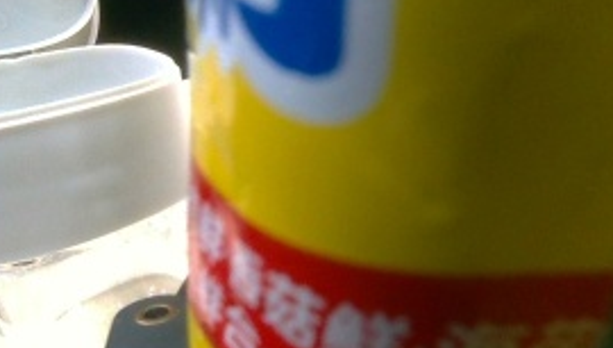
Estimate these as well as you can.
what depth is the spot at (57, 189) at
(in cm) approx. 12.9 cm
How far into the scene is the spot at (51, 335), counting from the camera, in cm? approx. 20.1 cm
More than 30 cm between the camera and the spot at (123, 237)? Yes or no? no
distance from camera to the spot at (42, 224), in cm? approx. 13.0 cm
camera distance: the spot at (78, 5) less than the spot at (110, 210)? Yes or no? no
